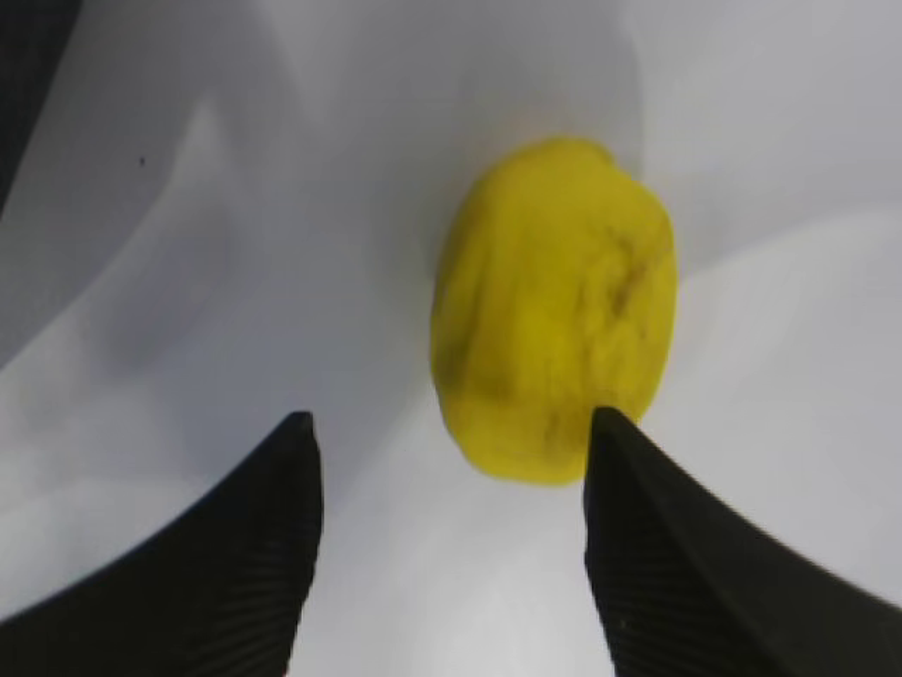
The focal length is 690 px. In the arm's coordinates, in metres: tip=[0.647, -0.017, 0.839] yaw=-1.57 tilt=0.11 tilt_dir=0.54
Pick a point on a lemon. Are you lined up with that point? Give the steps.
Lemon: at (553, 329)
Where the gripper would land: (449, 427)
Offset right in the picture ≈ 0.018 m
Offset up in the picture ≈ 0.022 m
Picture right, in the arm's axes = (cos(yaw), sin(yaw)) = (cos(-1.57), sin(-1.57)) = (0.001, -1.000)
Picture up, in the arm's axes = (-sin(yaw), cos(yaw)) = (1.000, 0.001)
Move = offset right * picture right + offset up * picture up = 0.018 * (0.001, -1.000) + 0.022 * (1.000, 0.001) = (0.022, -0.018) m
Goal = tip + move = (0.647, -0.017) + (0.022, -0.018) = (0.669, -0.035) m
Distance to move = sqrt(0.022^2 + (-0.018)^2) = 0.028 m
Lined up (within 0.02 m)? 0.028 >= 0.02, so no
